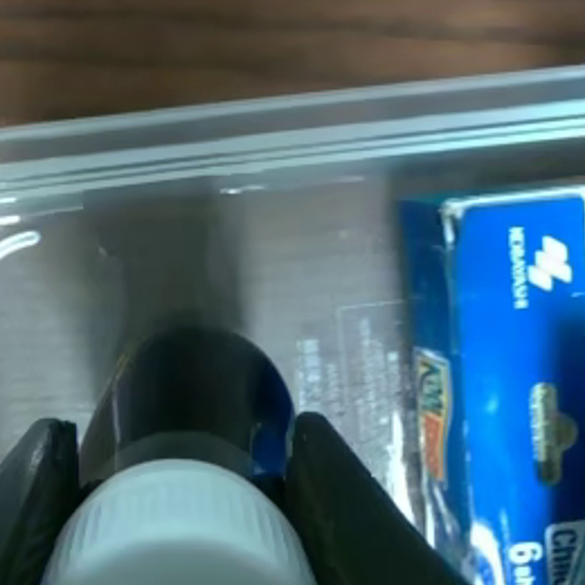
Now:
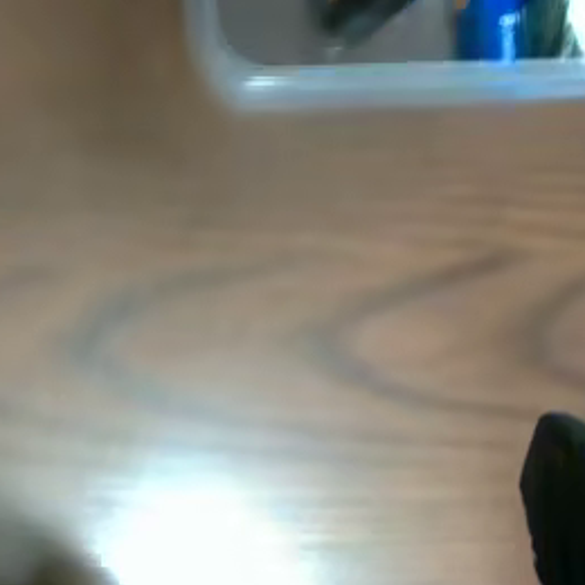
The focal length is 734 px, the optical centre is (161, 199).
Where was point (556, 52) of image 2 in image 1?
out of view
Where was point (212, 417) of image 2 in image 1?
out of view
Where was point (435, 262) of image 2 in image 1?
out of view
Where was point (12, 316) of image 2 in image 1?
out of view
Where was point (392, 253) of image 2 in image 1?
out of view
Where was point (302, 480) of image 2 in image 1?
out of view
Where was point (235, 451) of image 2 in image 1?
out of view
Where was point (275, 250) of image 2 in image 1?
out of view
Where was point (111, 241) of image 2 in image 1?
out of view
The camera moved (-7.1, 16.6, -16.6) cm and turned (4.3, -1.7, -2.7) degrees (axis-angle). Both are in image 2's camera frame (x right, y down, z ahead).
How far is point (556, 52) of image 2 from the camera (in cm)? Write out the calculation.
Match in image 1: out of view, so can't triangulate
Depth: about 28.8 cm
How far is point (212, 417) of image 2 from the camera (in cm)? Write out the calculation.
Match in image 1: out of view, so can't triangulate
Depth: about 33.0 cm
